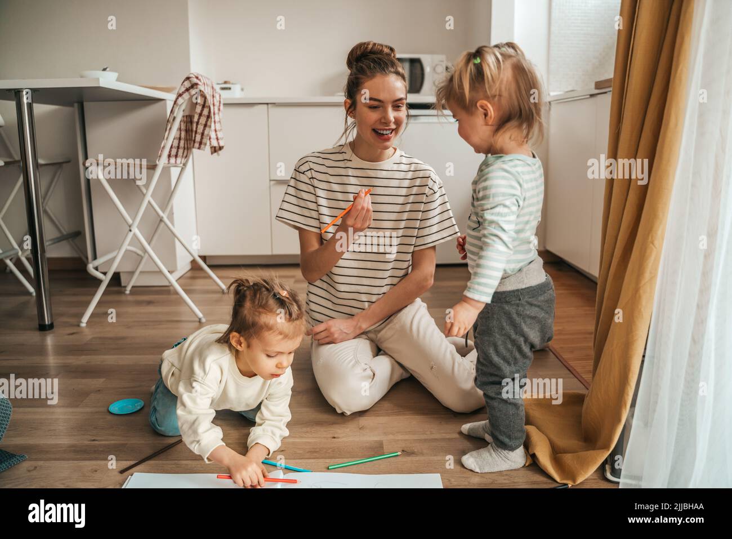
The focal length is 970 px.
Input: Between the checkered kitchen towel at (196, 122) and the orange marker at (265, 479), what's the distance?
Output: approx. 144 centimeters
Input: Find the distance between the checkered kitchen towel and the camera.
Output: approx. 293 centimeters
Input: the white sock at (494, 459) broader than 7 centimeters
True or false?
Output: false
